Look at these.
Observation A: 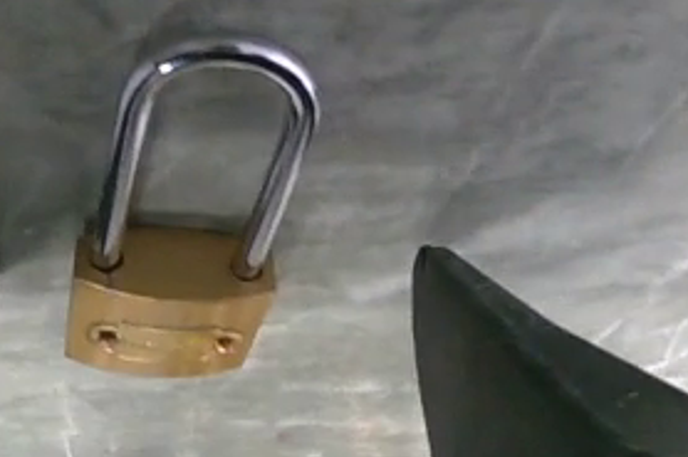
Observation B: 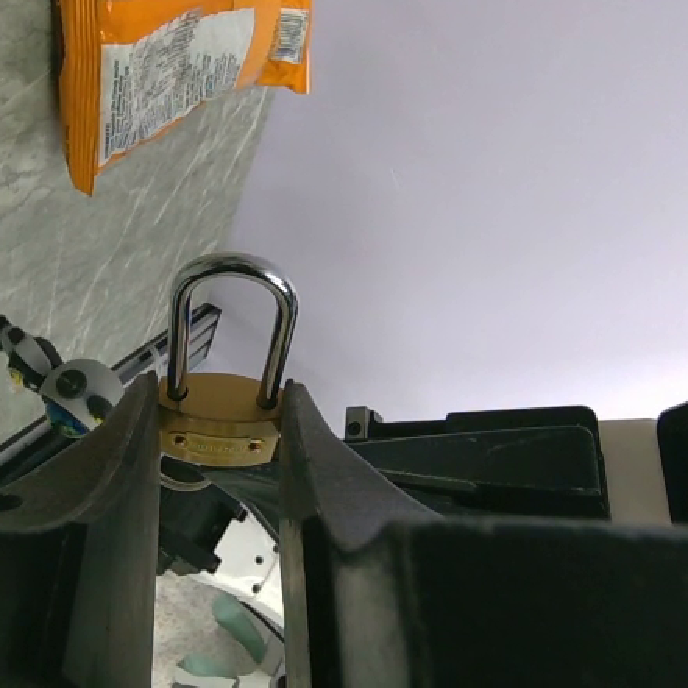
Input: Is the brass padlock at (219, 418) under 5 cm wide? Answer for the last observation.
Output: yes
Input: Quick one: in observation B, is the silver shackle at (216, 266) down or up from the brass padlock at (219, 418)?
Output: up
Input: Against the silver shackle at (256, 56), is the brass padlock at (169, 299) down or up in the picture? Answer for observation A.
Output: down
